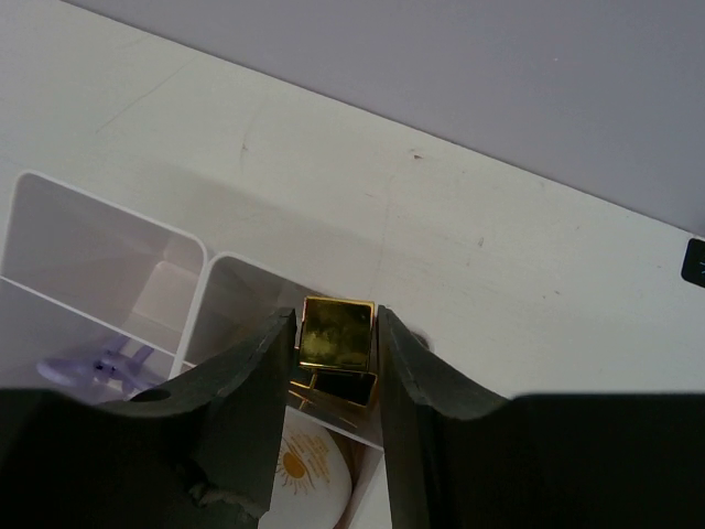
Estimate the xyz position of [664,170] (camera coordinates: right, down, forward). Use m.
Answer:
(0.199, -0.064, 0.273)

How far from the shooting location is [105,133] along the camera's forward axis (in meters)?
0.338

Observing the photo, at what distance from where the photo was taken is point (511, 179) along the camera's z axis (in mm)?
324

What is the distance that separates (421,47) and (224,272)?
0.605ft

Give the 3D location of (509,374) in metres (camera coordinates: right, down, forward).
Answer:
(0.106, 0.070, 0.291)

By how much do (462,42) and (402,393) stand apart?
0.230 m

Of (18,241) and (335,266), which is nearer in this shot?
(18,241)

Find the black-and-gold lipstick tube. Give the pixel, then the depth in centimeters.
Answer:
(337,336), 13.6 centimeters

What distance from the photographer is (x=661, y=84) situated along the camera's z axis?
8.57 inches

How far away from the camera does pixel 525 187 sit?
12.70 inches

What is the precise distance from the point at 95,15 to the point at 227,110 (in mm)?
153

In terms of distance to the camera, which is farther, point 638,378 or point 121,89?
point 121,89

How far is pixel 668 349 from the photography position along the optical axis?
0.293 m

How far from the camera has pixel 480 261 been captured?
0.309m

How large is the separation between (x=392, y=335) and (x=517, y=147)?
0.247m

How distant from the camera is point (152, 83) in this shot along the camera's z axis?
34.8 centimetres

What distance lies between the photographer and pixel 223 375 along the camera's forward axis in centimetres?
8.7
